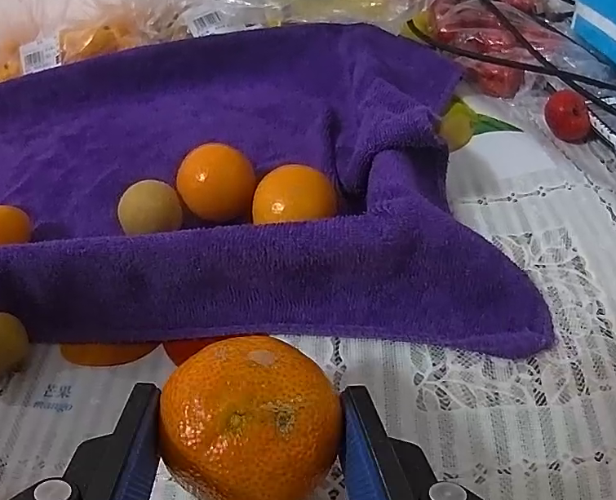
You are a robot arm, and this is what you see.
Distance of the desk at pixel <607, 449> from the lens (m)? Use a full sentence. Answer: The desk at pixel <607, 449> is at a depth of 0.122 metres.
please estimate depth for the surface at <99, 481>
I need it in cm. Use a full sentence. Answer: The distance between the lens and the surface at <99, 481> is 7.5 centimetres.
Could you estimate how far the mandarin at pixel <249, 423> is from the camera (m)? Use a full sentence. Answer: The estimated depth of the mandarin at pixel <249, 423> from the camera is 0.097 metres.
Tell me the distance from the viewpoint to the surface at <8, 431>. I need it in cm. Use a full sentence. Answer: The distance between the lens and the surface at <8, 431> is 14.4 centimetres.
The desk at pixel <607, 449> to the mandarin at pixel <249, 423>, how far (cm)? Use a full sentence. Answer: The straight-line distance between the desk at pixel <607, 449> and the mandarin at pixel <249, 423> is 10.7 centimetres.
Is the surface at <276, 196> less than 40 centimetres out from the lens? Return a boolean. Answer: true
